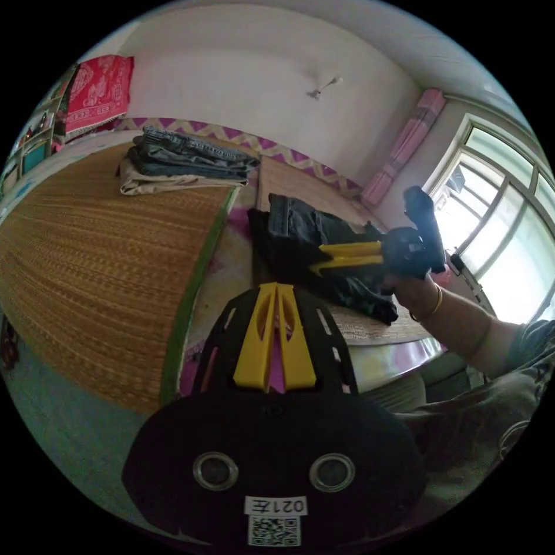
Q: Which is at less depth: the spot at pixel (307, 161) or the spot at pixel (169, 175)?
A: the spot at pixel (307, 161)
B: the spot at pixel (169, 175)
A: B
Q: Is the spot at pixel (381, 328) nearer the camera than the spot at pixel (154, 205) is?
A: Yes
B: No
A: B
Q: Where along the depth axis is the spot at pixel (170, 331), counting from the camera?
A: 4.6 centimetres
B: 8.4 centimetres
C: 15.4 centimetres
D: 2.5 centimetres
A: C
